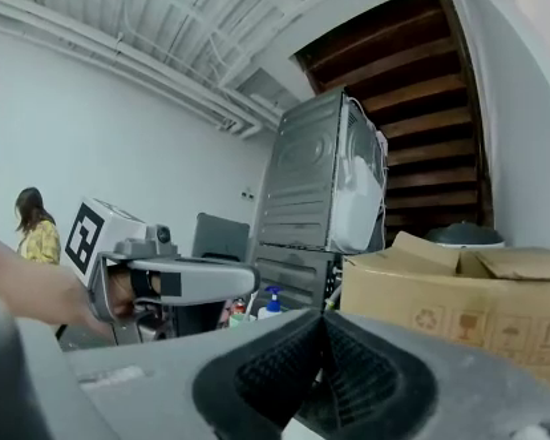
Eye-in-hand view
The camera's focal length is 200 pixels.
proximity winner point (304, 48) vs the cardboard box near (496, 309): the cardboard box near (496, 309)
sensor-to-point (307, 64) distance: 154 cm
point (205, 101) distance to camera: 210 cm
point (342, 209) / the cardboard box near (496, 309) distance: 66 cm
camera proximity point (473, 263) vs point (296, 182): point (473, 263)
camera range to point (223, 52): 171 cm
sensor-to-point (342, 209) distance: 78 cm
